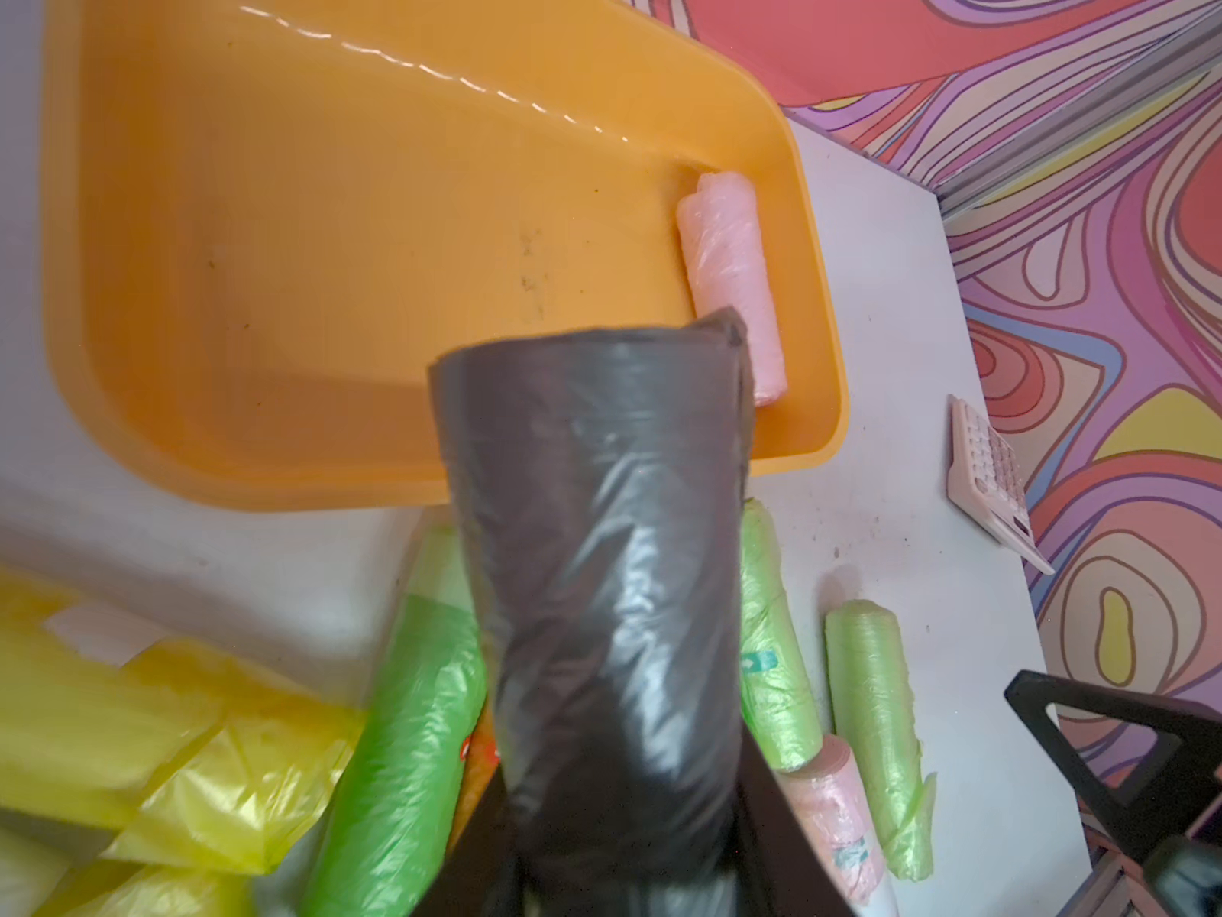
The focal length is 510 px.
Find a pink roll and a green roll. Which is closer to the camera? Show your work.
Pink roll: pixel (726, 275), depth ~ 33.5 cm
Green roll: pixel (380, 857), depth ~ 17.8 cm
Compare the depths: 17.8 < 33.5
Closer: green roll
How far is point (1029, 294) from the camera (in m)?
0.605
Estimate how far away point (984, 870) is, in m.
0.413
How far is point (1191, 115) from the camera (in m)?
0.495
